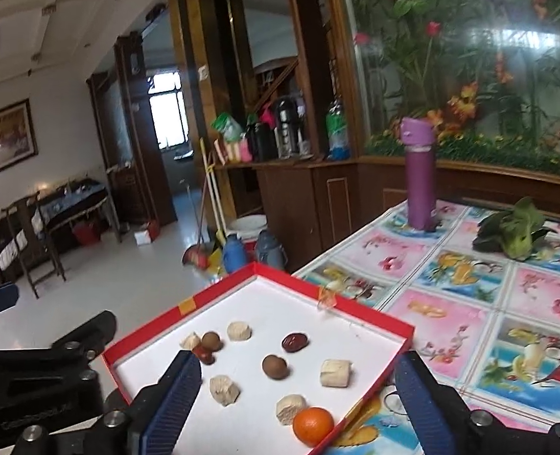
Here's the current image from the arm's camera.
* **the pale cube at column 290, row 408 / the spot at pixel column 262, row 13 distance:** 4.857 m.
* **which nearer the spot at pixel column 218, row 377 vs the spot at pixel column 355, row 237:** The spot at pixel column 218, row 377.
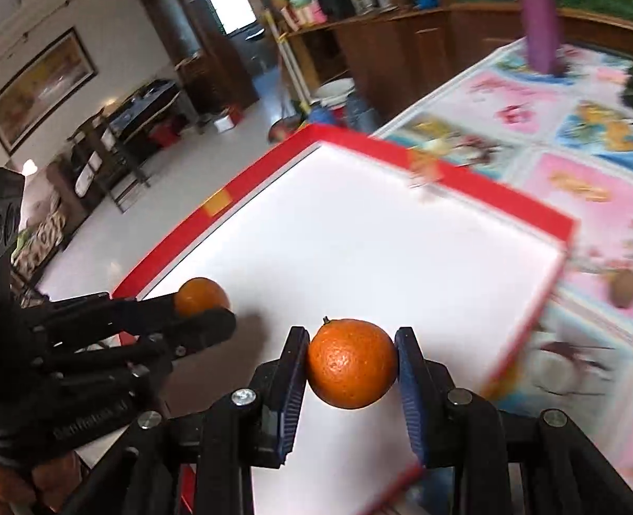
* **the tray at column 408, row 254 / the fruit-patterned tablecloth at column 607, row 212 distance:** 0.156 m.
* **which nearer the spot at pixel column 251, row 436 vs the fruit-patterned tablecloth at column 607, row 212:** The spot at pixel column 251, row 436.
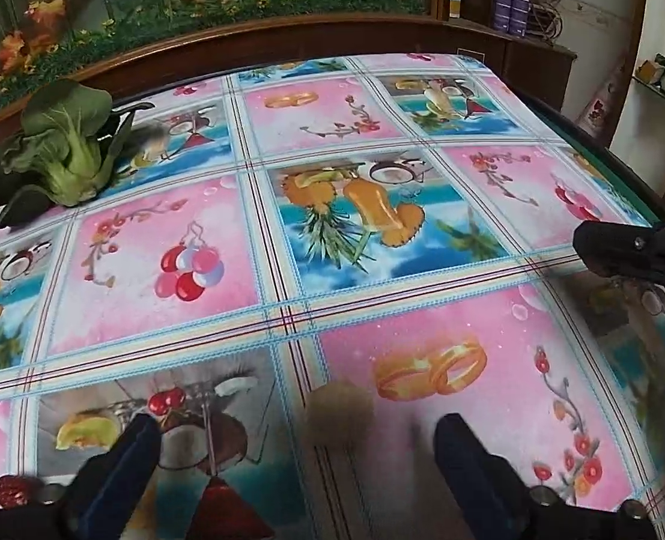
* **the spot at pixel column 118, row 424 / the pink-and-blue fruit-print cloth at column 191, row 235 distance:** 0.121 m.
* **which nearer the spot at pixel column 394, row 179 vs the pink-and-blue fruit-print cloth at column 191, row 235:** The pink-and-blue fruit-print cloth at column 191, row 235.
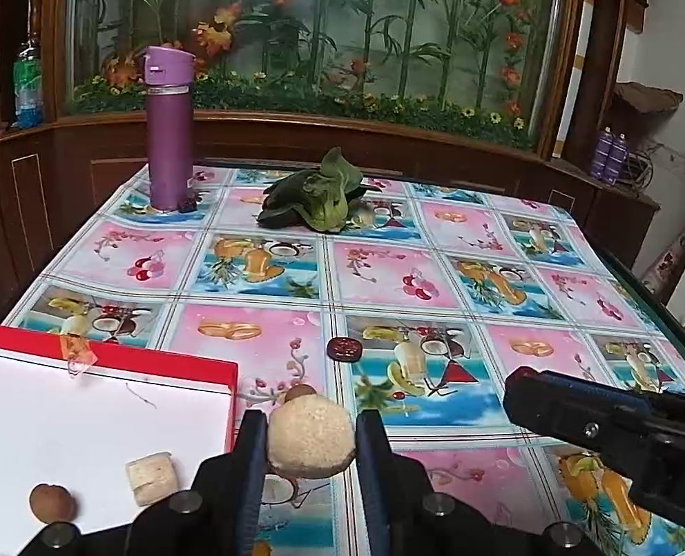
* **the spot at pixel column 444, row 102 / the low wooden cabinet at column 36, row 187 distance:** 1.477 m.
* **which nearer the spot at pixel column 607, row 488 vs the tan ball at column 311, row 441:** The tan ball at column 311, row 441.
